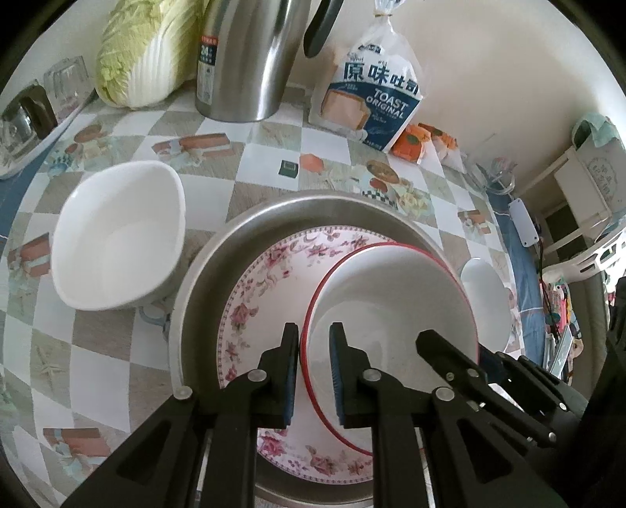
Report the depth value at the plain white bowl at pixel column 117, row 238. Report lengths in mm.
167 millimeters.
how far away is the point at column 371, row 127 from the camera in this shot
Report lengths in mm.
284 millimeters.
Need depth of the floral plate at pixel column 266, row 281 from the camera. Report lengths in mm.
156 millimeters.
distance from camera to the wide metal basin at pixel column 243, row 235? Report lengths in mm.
152 millimeters.
